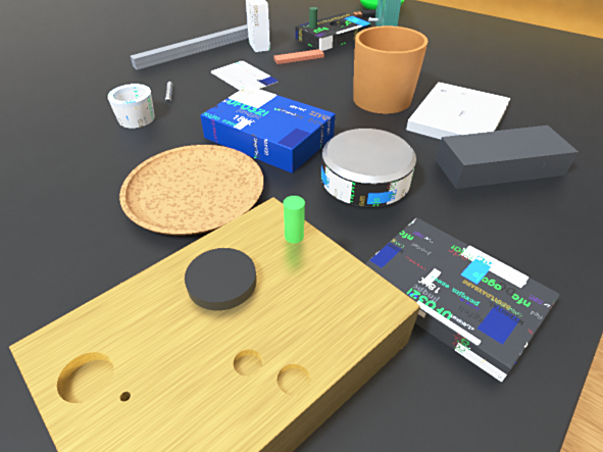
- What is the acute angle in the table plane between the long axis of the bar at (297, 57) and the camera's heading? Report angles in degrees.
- 71°
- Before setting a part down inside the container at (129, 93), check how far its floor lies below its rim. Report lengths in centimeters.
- 3 centimetres
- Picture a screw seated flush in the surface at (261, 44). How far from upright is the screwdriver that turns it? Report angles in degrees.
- 90°
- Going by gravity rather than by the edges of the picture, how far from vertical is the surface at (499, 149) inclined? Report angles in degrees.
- 90°
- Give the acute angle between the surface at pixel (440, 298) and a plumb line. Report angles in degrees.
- 90°
